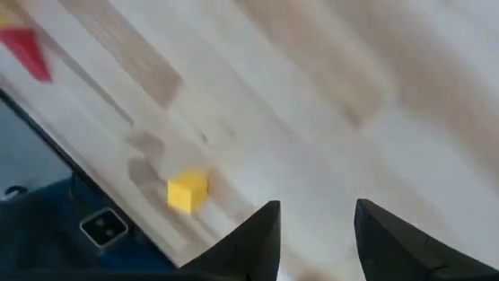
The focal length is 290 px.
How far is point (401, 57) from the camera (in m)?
0.20
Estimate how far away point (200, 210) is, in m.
0.34
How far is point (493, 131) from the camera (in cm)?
19.8
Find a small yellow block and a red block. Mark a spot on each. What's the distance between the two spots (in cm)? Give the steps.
Small yellow block: at (188, 184), depth ≈ 30.3 cm
Red block: at (16, 37), depth ≈ 32.4 cm
Difference across the image ≈ 25.8 cm
Depth difference = 32.4 - 30.3 = 2.1 cm
Total distance = √(difference across the image² + depth difference²) = √(25.8² + 2.1²) = 25.9 cm
